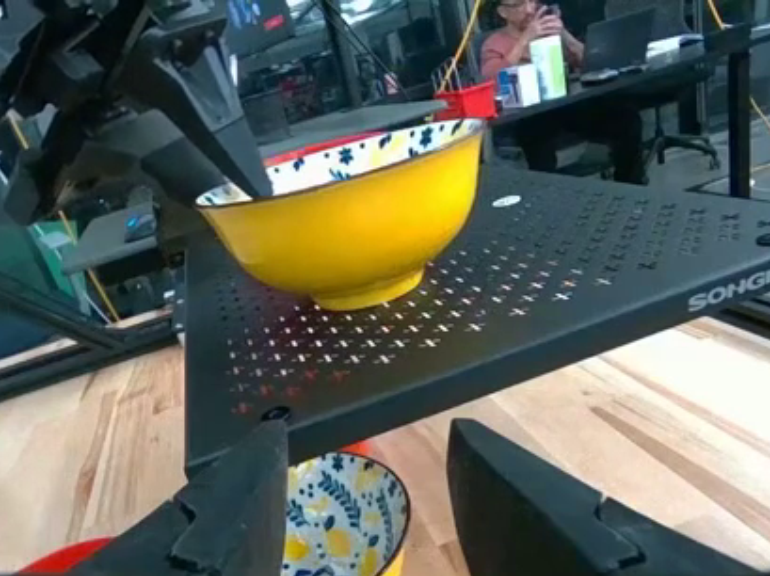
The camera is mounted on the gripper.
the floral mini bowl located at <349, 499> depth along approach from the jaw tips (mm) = 184
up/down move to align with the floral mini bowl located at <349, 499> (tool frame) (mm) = down 141
